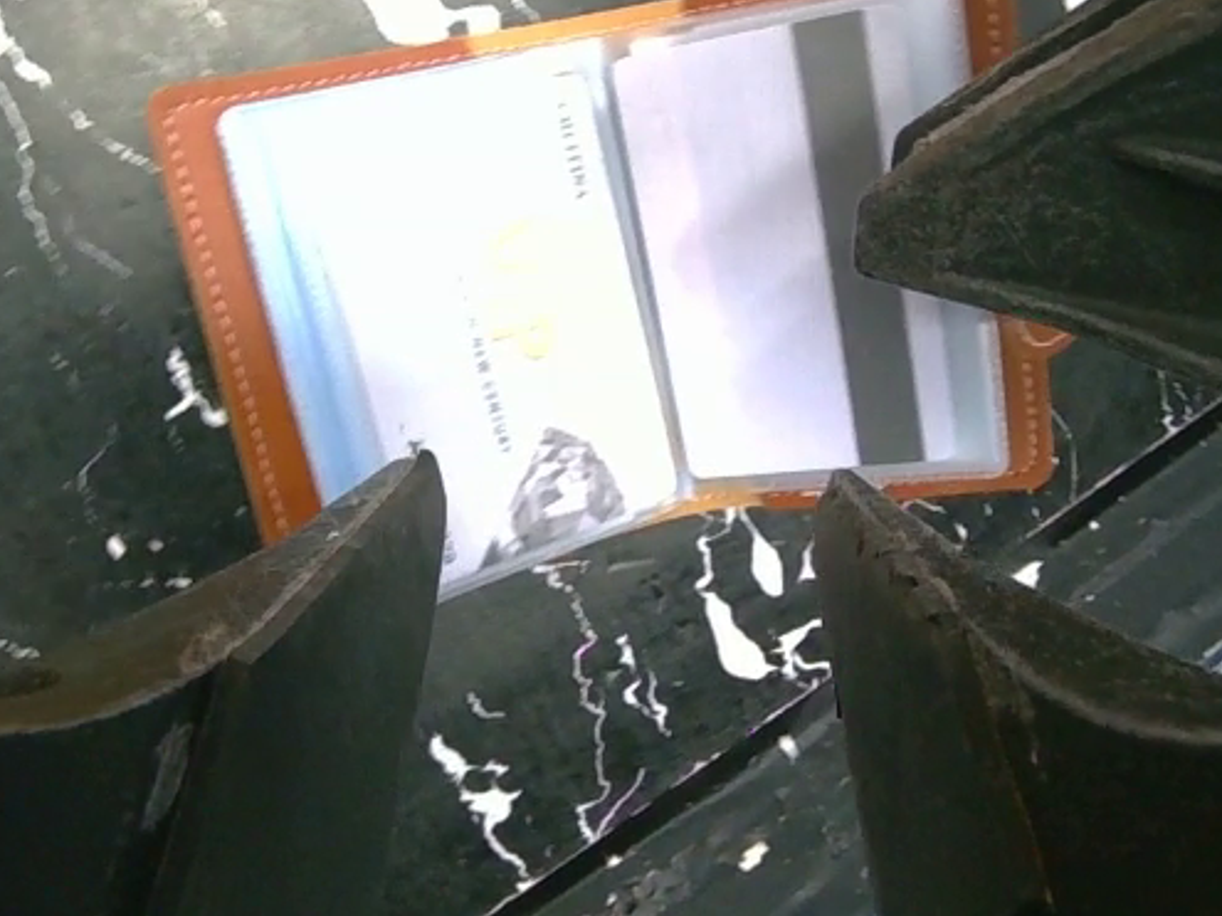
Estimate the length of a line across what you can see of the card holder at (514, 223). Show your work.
True size ~ 9.8 cm
Edge pixels: (574, 21), (664, 514)
Size in pixels = sqrt((664 - 574)**2 + (514 - 21)**2) = 501 px
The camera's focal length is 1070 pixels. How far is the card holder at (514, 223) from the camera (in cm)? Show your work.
Depth = focal length * true size / size in pixels = 1070 * 9.8 / 501 = 20.9 cm
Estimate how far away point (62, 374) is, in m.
0.186
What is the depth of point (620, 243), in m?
0.203
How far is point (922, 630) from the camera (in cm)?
9.5
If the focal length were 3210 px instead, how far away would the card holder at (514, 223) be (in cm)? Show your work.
Depth = focal length * true size / size in pixels = 3210 * 9.8 / 501 = 62.8 cm
